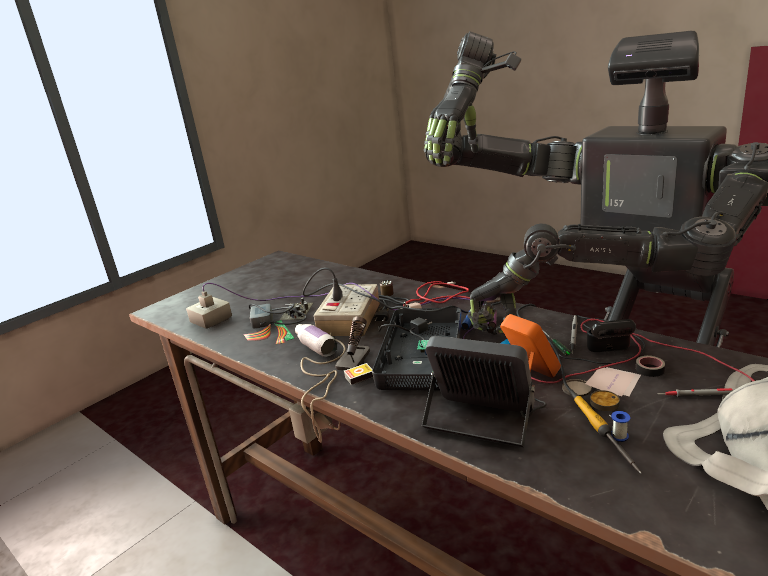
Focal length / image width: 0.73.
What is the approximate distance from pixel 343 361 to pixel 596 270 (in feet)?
8.238

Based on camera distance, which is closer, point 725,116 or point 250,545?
point 250,545

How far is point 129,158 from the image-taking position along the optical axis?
8.209 feet

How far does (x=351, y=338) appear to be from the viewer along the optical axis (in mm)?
1275

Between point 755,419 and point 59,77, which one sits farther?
point 59,77

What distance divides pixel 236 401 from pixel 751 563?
6.935ft

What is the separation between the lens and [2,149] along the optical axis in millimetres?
2140

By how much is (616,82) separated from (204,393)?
207.3cm

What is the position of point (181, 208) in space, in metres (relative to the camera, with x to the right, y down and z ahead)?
(-0.972, -0.382, 2.732)

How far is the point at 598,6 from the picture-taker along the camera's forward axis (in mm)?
2764

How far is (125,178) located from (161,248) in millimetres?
360

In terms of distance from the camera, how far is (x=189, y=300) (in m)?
1.589

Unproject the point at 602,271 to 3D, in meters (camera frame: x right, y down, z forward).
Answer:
(1.256, -0.095, 3.271)

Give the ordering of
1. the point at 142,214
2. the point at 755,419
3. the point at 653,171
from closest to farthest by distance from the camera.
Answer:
the point at 755,419, the point at 653,171, the point at 142,214

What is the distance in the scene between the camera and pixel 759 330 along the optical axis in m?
2.511

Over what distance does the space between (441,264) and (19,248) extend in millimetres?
2292

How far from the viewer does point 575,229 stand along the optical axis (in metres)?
1.094

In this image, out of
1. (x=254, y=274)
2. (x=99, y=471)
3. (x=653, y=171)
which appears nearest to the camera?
(x=653, y=171)

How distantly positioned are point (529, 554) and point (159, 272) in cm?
199.8

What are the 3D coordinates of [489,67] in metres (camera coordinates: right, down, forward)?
(0.218, -0.456, 1.178)

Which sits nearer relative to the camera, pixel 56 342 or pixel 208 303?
pixel 208 303

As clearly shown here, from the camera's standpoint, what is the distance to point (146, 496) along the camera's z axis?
1.991 meters

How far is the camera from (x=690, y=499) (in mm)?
755
